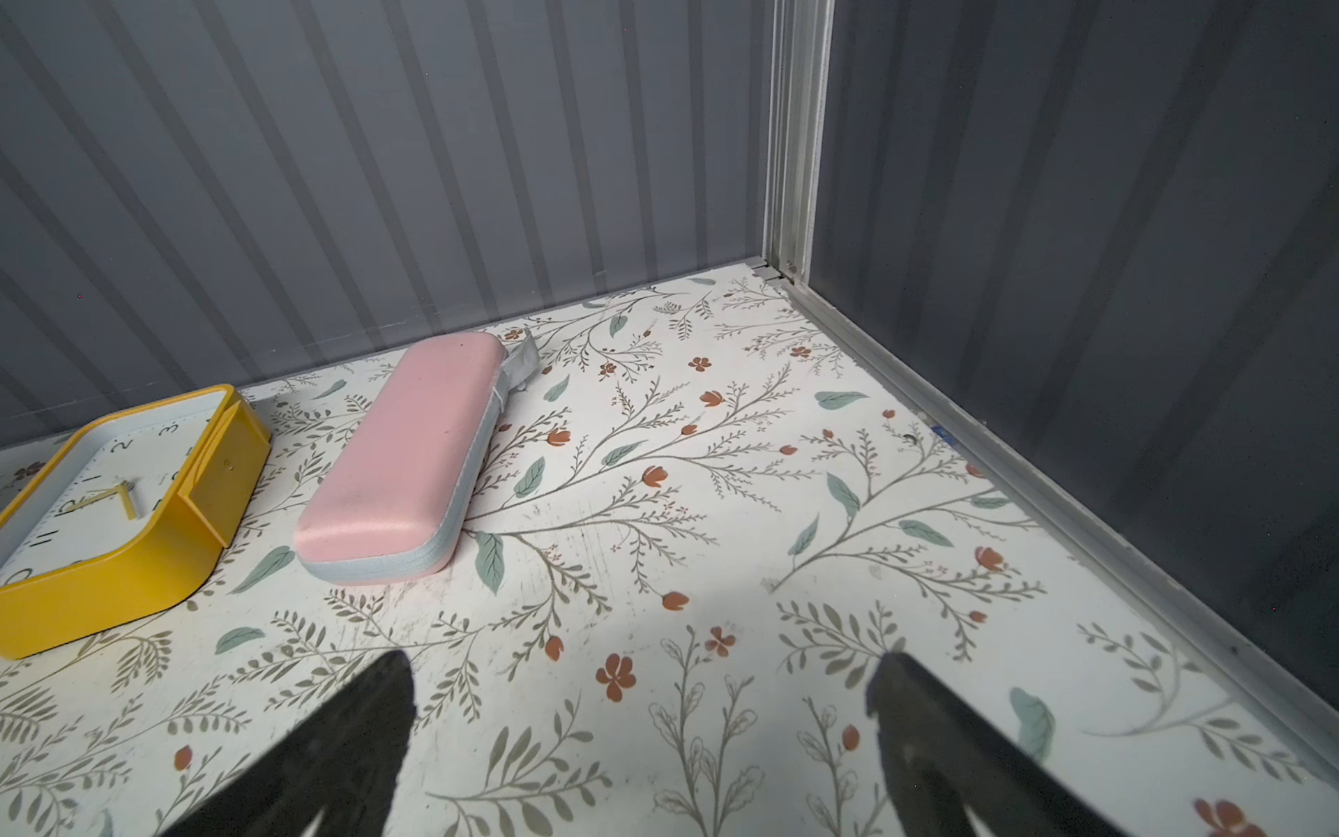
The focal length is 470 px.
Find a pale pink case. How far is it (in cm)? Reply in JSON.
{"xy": [383, 515], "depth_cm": 22.4}
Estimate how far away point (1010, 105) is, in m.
0.259
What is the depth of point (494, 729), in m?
0.189
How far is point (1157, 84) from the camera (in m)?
0.200
